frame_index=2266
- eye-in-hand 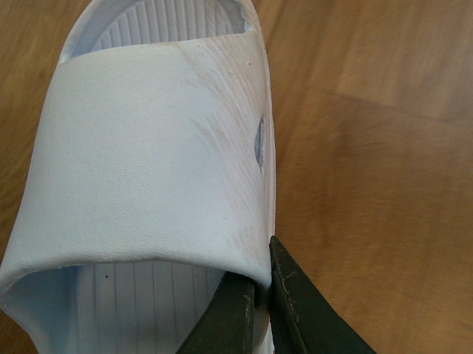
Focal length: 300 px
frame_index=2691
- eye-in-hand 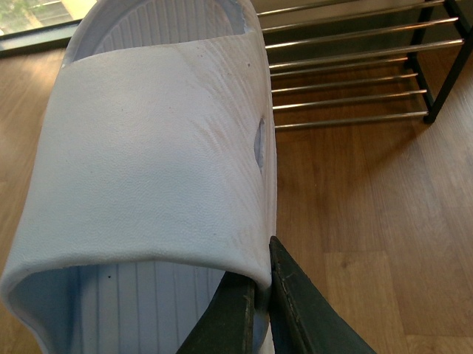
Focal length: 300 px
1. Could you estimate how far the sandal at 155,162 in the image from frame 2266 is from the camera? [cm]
7.5 cm
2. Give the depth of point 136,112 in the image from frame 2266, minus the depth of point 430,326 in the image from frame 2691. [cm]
-33.9 cm
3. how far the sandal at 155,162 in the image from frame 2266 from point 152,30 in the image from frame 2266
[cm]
7.5 cm
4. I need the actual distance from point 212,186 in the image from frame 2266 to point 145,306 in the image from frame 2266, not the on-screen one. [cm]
7.7 cm
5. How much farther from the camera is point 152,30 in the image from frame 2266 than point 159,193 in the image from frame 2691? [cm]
4.9 cm
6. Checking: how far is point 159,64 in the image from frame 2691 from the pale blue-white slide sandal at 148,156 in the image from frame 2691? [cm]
3.4 cm
